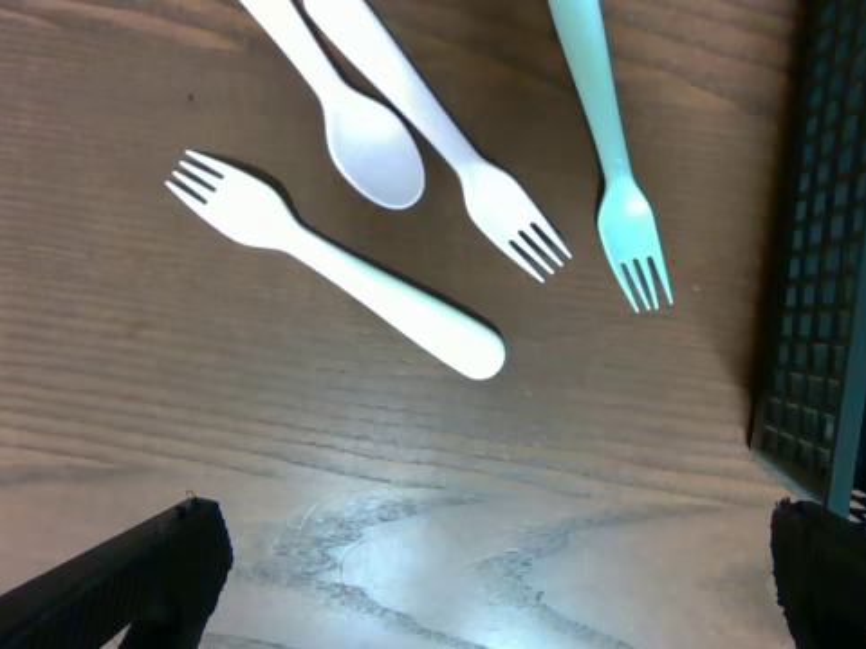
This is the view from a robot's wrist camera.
In which direction and by how much should the end effector translate sideways to align with the white spoon at 374,154?
Answer: 4.9 cm left
The teal fork at 626,226: nearer than 9.5 cm to the end effector's fingertips? (Y/N)
Answer: N
Could you tell me the side and height adjustment to line the gripper up with the white fork at 230,199?
Answer: 10.9 cm left, 1.2 cm up
How far in the gripper's pointing direction does the white fork at 230,199 lie beyond the fingertips?
Answer: 17.1 cm
